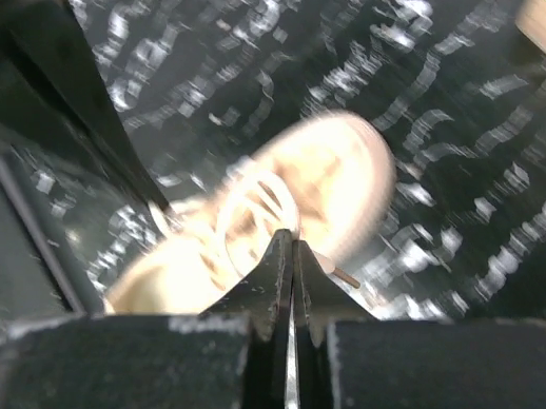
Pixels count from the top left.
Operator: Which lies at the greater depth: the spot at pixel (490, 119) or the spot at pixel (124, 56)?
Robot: The spot at pixel (124, 56).
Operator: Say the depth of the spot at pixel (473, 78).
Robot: 11.9 in.
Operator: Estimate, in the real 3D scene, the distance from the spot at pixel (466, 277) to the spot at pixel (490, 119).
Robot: 4.7 in.
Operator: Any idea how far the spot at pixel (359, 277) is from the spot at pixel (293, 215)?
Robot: 3.2 in.
